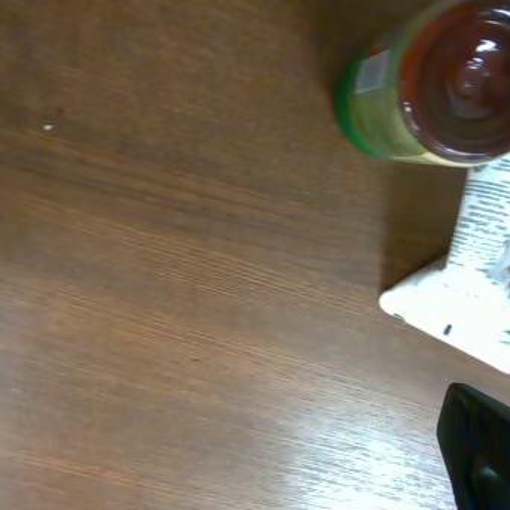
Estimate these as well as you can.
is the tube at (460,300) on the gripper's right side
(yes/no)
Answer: yes
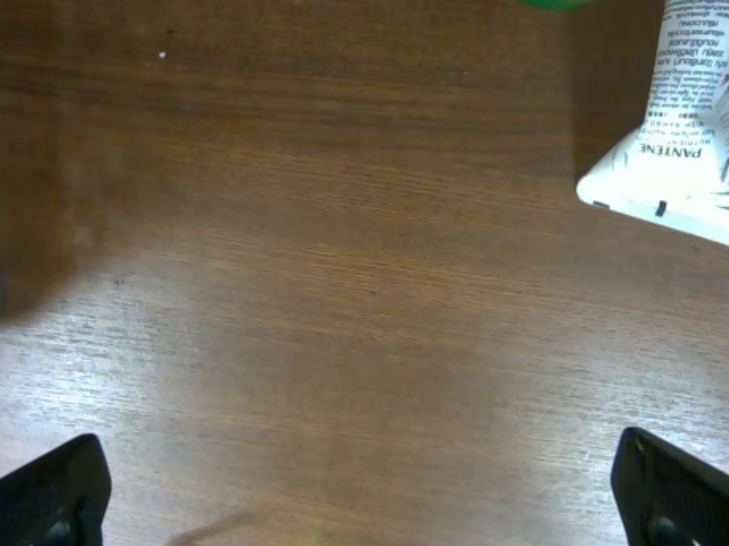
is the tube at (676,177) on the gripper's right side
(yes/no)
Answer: yes
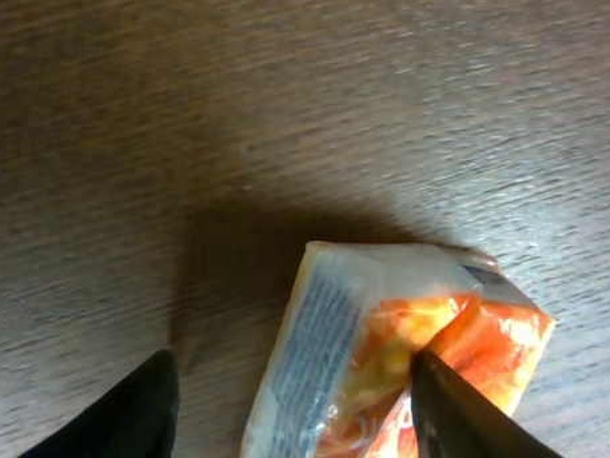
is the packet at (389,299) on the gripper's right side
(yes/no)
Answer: yes
